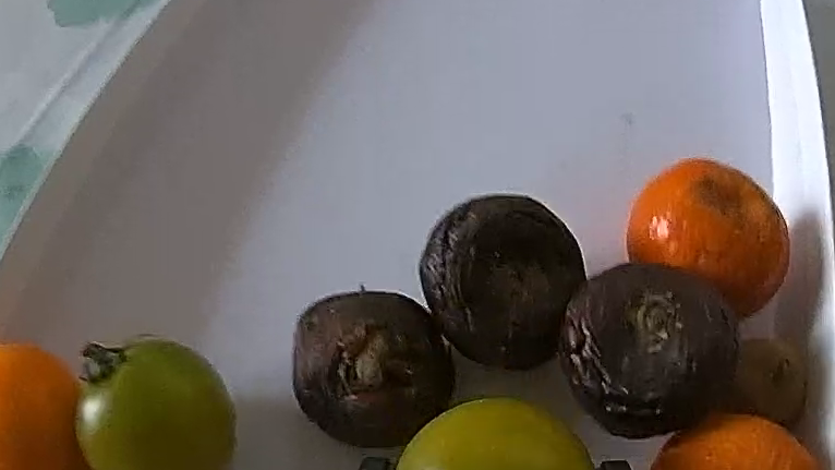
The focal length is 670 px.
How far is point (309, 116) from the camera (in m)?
0.199
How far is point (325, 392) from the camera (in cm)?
13.8
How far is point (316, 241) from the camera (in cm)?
17.9
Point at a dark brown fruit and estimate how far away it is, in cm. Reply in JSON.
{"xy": [503, 266], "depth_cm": 14.5}
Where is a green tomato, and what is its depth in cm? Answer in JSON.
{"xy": [152, 409], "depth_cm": 12.3}
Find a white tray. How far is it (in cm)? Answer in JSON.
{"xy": [419, 29], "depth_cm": 22.0}
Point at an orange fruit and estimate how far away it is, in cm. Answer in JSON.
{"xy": [703, 217], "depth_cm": 15.0}
